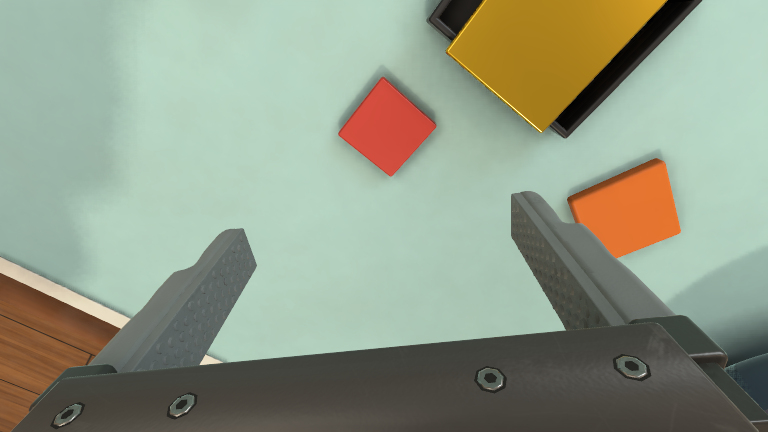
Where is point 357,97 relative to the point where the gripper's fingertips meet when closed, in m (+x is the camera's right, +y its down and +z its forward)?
(-0.017, -0.097, 0.123)

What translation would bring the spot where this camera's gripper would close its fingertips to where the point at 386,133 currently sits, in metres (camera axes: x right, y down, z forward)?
(0.005, -0.070, 0.125)

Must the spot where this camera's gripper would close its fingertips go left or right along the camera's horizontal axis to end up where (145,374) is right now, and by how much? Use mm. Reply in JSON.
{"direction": "left", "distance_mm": 41}

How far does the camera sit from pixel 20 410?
1.61m

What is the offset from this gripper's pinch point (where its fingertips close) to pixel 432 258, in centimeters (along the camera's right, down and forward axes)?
(4.9, 3.3, 18.7)

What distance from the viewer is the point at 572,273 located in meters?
0.10

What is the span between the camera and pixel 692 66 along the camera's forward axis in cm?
26.1

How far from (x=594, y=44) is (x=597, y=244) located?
7.33 inches

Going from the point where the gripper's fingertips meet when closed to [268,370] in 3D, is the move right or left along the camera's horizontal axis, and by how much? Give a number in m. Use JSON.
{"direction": "left", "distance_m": 0.017}

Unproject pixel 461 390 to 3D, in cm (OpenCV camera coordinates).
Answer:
(1.2, 2.6, 5.5)

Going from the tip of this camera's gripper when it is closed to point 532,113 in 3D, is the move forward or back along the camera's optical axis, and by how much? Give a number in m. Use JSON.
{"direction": "forward", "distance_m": 0.097}

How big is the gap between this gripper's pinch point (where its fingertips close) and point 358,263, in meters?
0.20

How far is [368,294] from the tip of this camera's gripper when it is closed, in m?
0.22

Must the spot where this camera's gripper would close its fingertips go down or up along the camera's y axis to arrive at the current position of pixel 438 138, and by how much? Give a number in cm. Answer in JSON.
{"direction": "up", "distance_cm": 6.8}

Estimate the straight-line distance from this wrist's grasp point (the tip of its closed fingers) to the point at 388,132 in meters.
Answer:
0.14

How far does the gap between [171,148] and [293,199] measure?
0.11 m

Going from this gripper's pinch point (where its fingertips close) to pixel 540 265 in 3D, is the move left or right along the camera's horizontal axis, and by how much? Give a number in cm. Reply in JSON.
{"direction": "right", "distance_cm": 5.3}

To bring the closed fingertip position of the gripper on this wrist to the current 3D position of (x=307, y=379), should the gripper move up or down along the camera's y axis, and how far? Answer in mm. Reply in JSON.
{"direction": "down", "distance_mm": 21}

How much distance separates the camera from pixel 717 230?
12.61 inches

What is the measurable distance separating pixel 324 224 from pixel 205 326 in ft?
0.69
